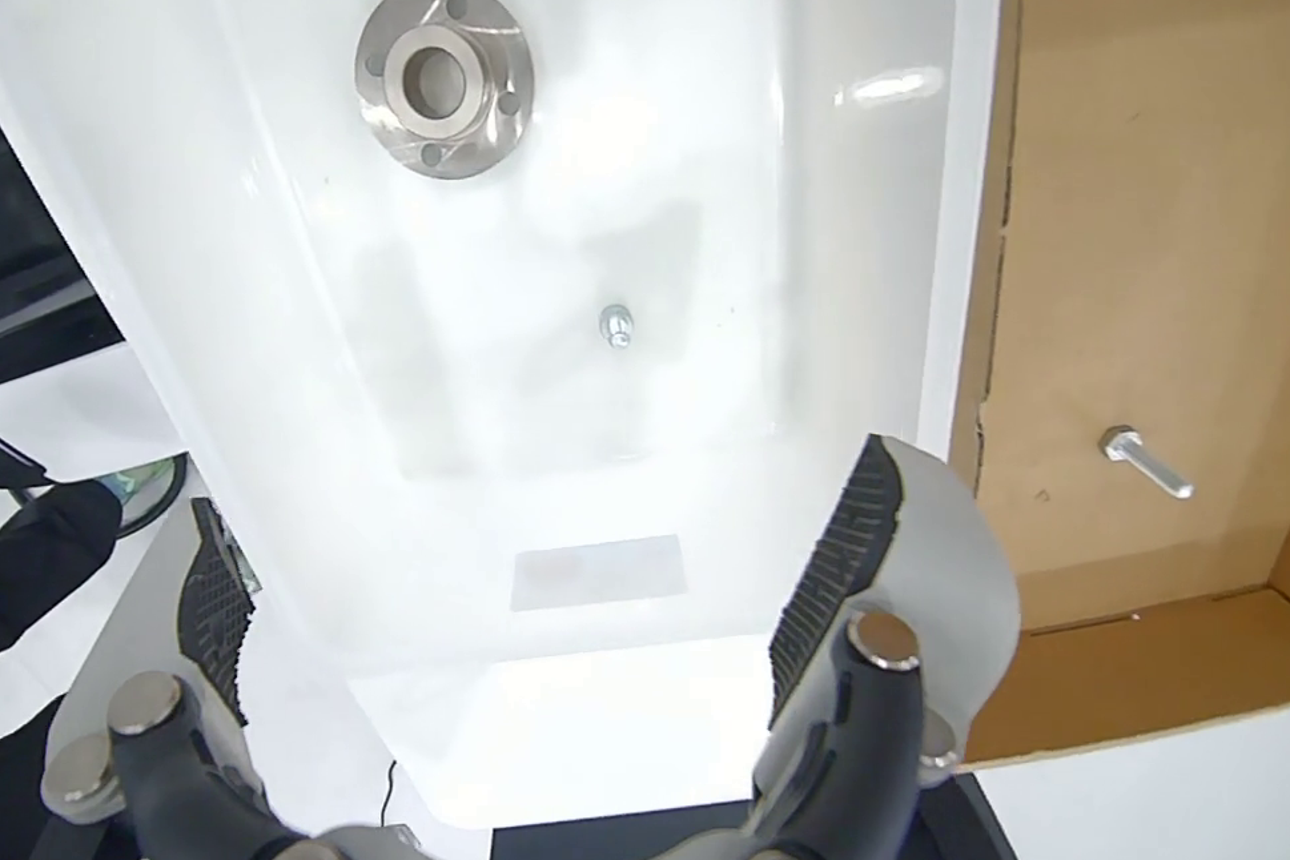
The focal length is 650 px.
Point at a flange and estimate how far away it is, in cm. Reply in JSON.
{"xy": [474, 124], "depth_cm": 19.3}
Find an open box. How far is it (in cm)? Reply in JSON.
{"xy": [1128, 184], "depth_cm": 20.9}
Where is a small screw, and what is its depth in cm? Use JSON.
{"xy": [619, 322], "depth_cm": 23.9}
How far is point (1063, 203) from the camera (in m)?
0.213
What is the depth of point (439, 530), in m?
0.301
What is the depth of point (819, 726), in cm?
7.6
